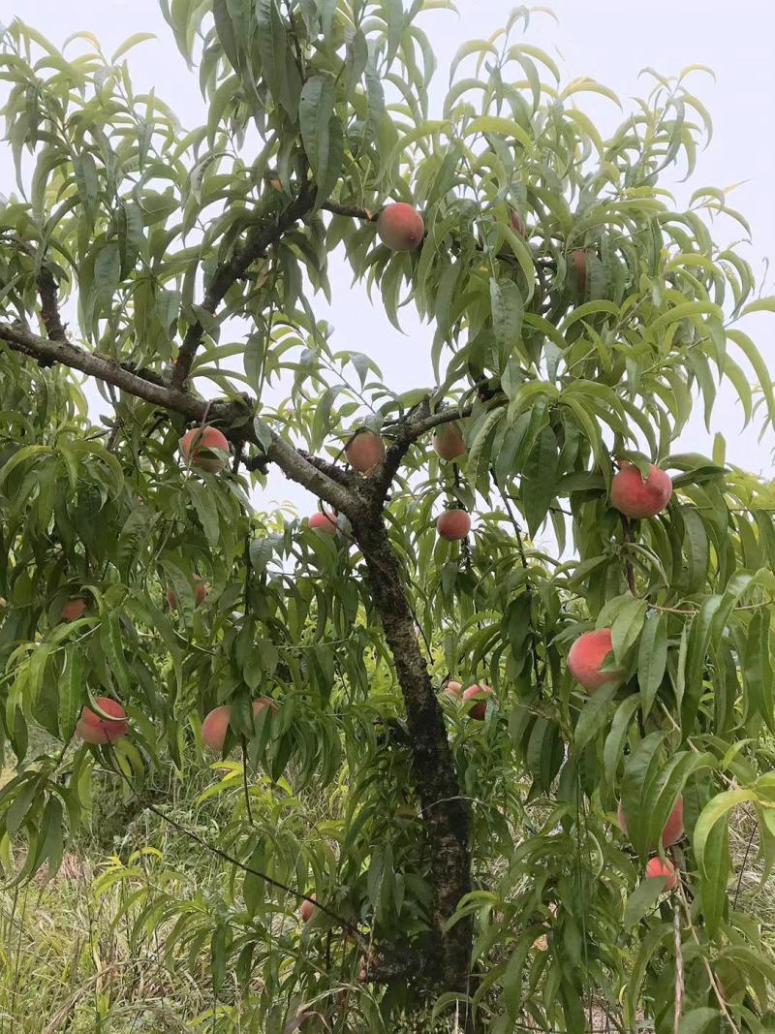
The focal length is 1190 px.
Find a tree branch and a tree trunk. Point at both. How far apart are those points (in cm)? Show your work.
Tree branch: pixel (236, 272), depth: about 155.5 cm
Tree trunk: pixel (423, 755), depth: about 184.4 cm
Gap in the image plane: about 73.5 cm
Depth gap = 184.4 - 155.5 = 28.9 cm
Straight-line distance = sqrt(gap in the image plane^2 + depth gap^2) = sqrt(73.5^2 + 28.9^2) = 79.0 cm
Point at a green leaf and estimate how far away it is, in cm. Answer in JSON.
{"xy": [697, 661], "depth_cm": 118.9}
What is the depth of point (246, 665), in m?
1.62
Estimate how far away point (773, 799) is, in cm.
112.1
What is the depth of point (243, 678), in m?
1.64
